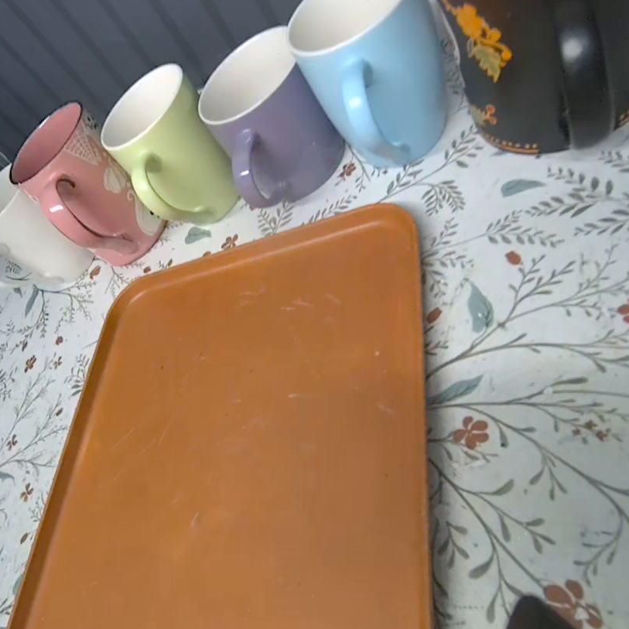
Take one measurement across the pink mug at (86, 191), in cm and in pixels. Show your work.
Actual size ≈ 14.1 cm
Edges: (35, 129), (139, 256)
Size in pixels = sqrt((139 - 35)^2 + (256 - 129)^2) = 164 px
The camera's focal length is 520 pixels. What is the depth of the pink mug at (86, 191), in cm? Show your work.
Distance = focal length * actual size / size in pixels = 520 * 14.1 / 164 = 44.7 cm
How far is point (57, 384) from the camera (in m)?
0.468
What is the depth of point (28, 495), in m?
0.415
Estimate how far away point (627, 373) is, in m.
0.228
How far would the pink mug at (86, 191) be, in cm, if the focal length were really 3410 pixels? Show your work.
Distance = focal length * actual size / size in pixels = 3410 * 14.1 / 164 = 293.2 cm
